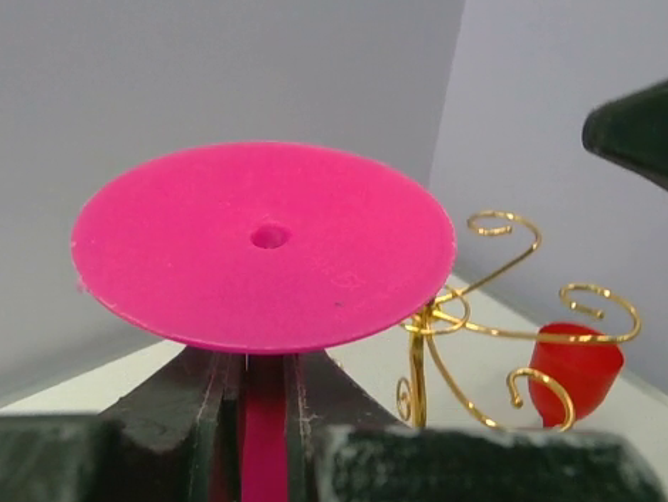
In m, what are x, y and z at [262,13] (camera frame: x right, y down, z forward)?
(-0.088, -0.290, 0.675)

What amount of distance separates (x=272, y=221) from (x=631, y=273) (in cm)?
84.2

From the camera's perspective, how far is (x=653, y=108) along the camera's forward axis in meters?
0.184

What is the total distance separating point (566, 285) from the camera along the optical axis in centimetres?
91.6

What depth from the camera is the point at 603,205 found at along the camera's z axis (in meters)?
0.836

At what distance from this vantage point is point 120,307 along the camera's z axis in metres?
0.091

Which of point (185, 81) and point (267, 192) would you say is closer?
point (267, 192)

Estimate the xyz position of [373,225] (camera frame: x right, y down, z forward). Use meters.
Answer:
(0.008, -0.005, 0.117)

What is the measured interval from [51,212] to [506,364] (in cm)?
63.6

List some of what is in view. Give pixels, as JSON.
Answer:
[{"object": "stem", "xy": [257, 478]}]

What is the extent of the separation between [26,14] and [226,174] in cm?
50.7

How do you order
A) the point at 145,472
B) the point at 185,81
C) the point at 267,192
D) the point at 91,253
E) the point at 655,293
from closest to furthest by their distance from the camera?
the point at 145,472 → the point at 91,253 → the point at 267,192 → the point at 185,81 → the point at 655,293

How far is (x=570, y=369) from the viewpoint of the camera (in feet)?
1.839

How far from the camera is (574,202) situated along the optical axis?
0.866 metres

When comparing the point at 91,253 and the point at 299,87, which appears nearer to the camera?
the point at 91,253

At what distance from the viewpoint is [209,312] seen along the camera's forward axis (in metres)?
0.092

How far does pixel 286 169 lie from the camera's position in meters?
0.133

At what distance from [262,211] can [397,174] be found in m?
0.036
